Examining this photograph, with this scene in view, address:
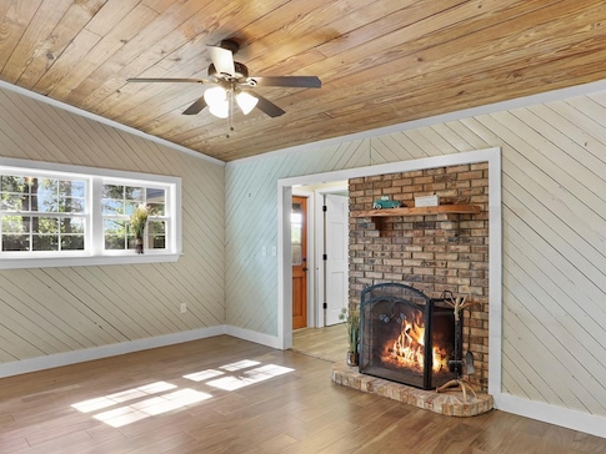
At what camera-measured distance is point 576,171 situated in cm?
309

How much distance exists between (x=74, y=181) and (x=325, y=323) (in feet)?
13.2

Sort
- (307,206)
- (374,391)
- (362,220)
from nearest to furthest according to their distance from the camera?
(374,391) < (362,220) < (307,206)

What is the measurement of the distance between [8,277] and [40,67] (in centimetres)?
208

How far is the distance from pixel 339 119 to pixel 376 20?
5.25 feet

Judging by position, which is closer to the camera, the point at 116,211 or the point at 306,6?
the point at 306,6

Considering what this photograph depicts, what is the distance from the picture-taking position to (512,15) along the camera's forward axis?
7.57 ft

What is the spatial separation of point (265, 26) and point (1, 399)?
146 inches

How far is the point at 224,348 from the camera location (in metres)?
5.20

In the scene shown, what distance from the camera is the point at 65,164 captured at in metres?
4.58

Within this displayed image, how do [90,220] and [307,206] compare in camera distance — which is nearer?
[90,220]

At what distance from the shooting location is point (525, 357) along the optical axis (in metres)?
3.27

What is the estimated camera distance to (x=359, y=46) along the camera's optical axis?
277cm

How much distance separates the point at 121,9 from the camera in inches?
105

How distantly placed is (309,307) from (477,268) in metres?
3.34

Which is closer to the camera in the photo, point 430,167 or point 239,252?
point 430,167

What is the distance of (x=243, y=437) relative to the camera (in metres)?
2.87

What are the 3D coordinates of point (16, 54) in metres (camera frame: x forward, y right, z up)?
(3.51, -2.39, 1.44)

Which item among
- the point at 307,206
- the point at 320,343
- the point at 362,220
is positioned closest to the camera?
the point at 362,220

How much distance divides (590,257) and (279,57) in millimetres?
2653

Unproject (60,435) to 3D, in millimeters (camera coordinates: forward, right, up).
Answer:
(2870, -1701, -1469)

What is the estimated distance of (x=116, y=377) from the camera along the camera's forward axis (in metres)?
4.11

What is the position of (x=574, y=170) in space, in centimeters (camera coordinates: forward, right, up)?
(310, 199, 41)
